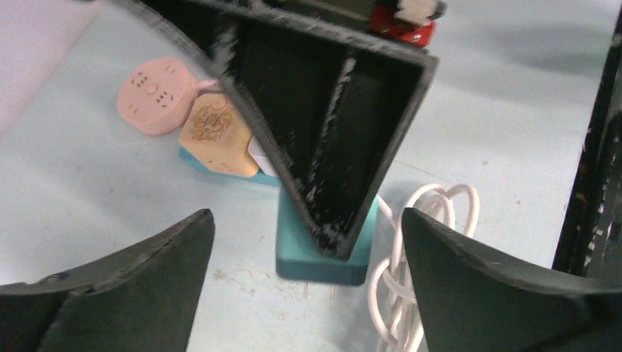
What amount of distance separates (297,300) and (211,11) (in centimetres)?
26.3

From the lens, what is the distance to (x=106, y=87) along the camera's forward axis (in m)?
0.480

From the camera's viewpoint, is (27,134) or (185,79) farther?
(27,134)

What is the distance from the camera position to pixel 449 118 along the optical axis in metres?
0.331

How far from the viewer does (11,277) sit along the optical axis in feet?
1.289

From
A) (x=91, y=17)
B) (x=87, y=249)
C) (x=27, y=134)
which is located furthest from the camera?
(x=91, y=17)

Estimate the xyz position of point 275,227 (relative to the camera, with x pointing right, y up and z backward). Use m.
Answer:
(-0.036, -0.052, -0.334)

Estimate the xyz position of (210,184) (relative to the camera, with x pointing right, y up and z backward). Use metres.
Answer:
(-0.113, -0.010, -0.372)

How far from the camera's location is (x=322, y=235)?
124mm

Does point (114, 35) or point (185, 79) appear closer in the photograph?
point (185, 79)

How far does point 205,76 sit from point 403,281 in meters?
0.351

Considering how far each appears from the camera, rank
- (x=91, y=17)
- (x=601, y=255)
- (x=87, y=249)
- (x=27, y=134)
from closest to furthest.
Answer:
(x=601, y=255)
(x=87, y=249)
(x=27, y=134)
(x=91, y=17)

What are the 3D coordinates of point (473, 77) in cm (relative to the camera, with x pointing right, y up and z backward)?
(17.0, 10.3, -34.1)

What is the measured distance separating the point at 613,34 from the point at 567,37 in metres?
0.038

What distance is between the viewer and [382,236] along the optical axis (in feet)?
0.998

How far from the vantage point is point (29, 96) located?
516 millimetres

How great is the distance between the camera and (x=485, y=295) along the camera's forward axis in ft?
0.257

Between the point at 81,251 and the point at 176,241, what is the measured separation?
1.187ft

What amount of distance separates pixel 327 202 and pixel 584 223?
26.7 cm

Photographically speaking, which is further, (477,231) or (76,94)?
(76,94)

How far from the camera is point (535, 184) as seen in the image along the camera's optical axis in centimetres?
28.8

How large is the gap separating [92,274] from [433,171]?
294 millimetres

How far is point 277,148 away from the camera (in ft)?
0.369
